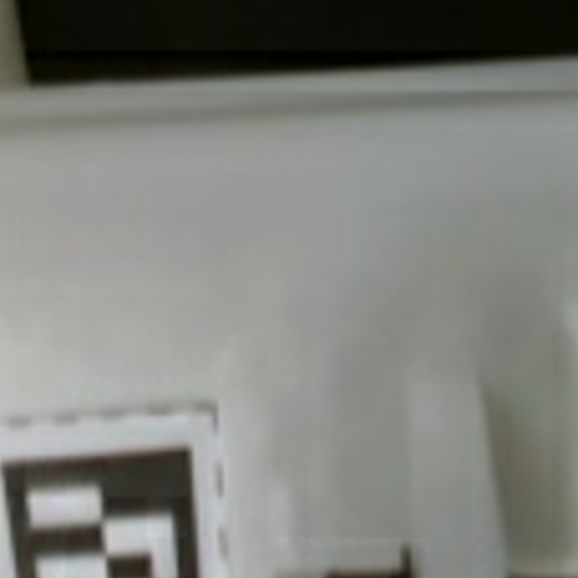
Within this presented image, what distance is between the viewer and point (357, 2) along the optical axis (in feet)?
0.44

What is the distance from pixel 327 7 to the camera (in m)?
0.13

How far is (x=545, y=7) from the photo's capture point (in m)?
0.13

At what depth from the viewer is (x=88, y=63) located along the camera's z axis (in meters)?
0.14

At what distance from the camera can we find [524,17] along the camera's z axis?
0.430 feet
